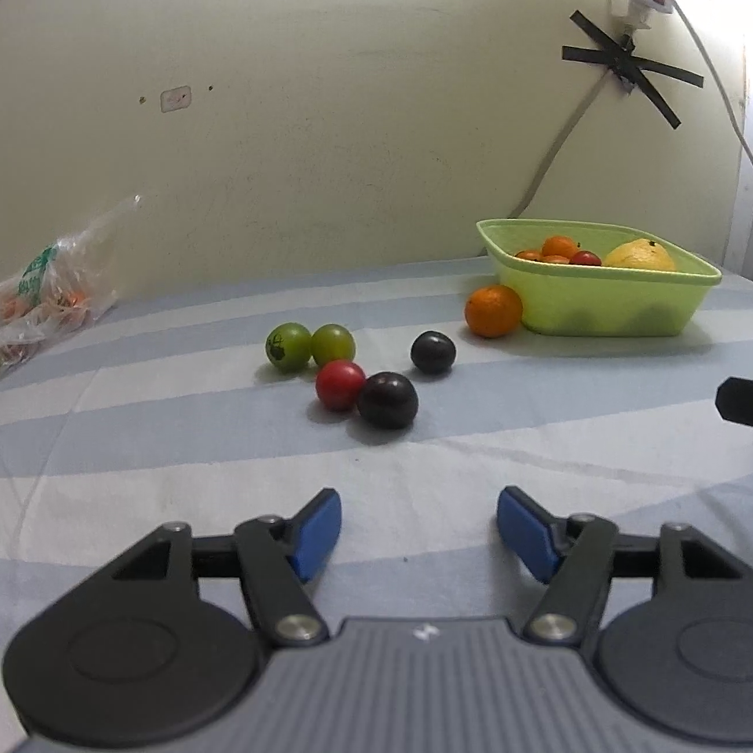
Is the orange at x=494, y=309's width bigger than 0.7 inches?
Yes
what's the real distance the green basket at x=584, y=302 to the red fruit at x=339, y=380
Measure in inches.
6.4 inches
Which is at less depth: the striped cloth or the green basket?
The striped cloth
